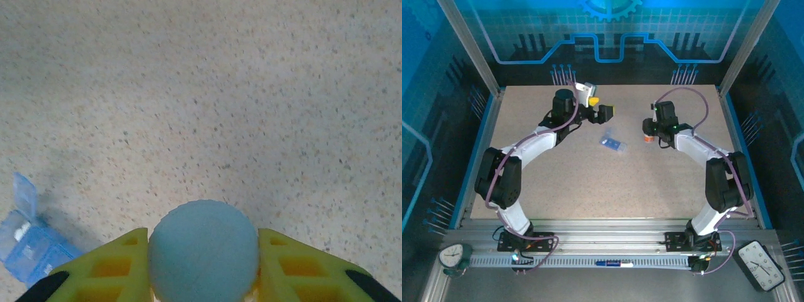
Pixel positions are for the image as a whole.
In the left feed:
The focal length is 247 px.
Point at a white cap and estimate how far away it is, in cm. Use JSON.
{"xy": [202, 248], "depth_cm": 7.6}
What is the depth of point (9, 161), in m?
0.264
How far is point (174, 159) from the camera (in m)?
0.233
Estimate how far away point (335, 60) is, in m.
0.237
